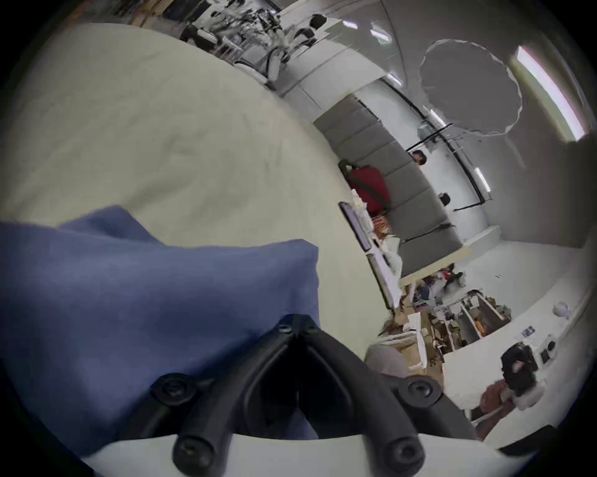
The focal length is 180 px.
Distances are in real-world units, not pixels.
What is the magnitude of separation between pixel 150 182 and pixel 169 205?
27 millimetres

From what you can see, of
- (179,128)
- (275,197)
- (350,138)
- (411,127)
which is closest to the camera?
(179,128)

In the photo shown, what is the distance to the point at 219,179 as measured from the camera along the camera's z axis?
170mm

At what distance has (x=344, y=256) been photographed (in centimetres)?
33.9

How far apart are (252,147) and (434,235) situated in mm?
809

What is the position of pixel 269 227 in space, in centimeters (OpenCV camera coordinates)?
(-3.4, -1.3, 20.0)

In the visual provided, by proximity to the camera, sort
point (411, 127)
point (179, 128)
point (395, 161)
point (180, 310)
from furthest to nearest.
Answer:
point (411, 127), point (395, 161), point (179, 128), point (180, 310)

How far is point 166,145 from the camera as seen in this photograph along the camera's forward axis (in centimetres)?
12.9

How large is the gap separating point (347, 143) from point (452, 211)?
704.5cm

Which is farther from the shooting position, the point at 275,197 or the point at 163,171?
the point at 275,197

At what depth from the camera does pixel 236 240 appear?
0.505ft

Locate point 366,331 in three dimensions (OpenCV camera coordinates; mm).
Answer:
(120, 164, 271)

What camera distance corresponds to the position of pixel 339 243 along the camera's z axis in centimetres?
35.0

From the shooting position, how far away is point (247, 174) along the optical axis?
21.4 centimetres

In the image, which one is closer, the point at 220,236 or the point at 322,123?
the point at 220,236

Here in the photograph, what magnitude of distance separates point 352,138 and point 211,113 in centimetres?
89.2

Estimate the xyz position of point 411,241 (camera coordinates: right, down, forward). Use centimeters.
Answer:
(52.6, 1.0, 71.9)

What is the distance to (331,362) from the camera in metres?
0.067

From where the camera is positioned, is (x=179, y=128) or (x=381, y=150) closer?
(x=179, y=128)

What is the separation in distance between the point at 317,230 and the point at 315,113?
2780 millimetres

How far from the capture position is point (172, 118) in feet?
0.473

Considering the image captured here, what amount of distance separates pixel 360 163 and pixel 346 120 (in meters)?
0.325

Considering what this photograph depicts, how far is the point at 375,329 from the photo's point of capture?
0.301 metres
